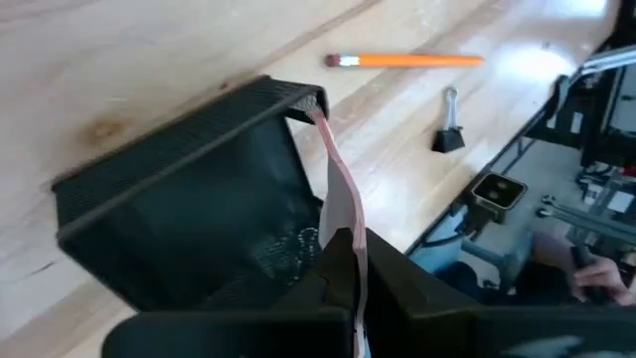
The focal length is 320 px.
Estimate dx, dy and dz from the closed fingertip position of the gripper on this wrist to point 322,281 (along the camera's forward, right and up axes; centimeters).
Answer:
(-4.1, -1.0, -0.2)

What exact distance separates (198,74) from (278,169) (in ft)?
0.207

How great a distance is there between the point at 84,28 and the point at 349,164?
15.9 cm

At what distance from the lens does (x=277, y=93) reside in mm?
133

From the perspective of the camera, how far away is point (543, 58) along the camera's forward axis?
380 millimetres

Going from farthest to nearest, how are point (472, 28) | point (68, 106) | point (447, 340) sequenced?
point (472, 28)
point (68, 106)
point (447, 340)

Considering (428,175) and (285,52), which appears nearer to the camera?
(285,52)

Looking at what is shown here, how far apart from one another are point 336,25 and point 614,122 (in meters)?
0.747

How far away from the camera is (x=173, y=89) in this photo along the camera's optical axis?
0.136 m

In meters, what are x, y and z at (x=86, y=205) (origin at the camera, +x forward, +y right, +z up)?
(0.100, -0.073, -0.007)

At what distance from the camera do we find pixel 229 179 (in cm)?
15.9

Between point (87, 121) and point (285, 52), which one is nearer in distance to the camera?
point (87, 121)

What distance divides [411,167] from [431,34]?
0.105m

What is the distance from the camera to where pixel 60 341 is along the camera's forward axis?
0.147 meters

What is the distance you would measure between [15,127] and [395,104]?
0.677ft

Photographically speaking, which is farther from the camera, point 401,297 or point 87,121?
point 87,121

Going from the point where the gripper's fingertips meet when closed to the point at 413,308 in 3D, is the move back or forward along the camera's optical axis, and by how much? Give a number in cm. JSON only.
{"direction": "back", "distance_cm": 5.2}

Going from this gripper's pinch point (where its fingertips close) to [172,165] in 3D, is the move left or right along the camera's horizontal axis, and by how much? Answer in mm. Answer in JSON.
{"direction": "left", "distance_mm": 59}

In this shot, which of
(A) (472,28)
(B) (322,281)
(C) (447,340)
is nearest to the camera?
(C) (447,340)

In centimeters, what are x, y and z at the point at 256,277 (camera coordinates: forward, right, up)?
(19.3, -3.8, -5.8)

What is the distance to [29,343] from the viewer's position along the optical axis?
0.139 metres

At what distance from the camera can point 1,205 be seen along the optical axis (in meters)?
0.117

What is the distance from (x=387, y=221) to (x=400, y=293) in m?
0.221

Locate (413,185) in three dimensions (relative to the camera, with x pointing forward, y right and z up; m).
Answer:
(0.289, 0.084, -0.003)

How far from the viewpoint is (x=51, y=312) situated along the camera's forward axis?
0.140m

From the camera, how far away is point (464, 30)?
0.261 m

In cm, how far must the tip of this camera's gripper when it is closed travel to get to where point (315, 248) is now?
11.1
